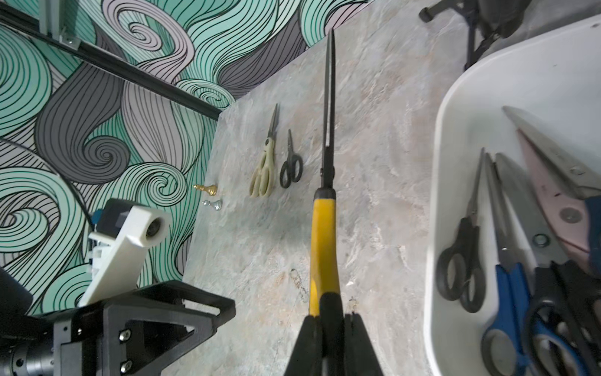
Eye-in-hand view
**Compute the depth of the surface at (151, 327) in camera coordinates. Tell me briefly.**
Seen from the camera, the surface at (151, 327) lies at a depth of 23.9 centimeters.

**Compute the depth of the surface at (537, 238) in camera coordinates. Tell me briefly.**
Seen from the camera, the surface at (537, 238) lies at a depth of 16.1 centimeters.

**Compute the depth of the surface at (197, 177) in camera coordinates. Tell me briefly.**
Seen from the camera, the surface at (197, 177) lies at a depth of 80.9 centimeters.

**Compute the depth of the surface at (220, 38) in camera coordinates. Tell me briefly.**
Seen from the camera, the surface at (220, 38) lies at a depth of 58.1 centimeters.

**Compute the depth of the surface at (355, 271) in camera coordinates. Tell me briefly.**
Seen from the camera, the surface at (355, 271) lies at a depth of 29.8 centimeters.

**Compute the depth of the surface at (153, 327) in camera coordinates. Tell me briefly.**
Seen from the camera, the surface at (153, 327) lies at a depth of 23.9 centimeters.

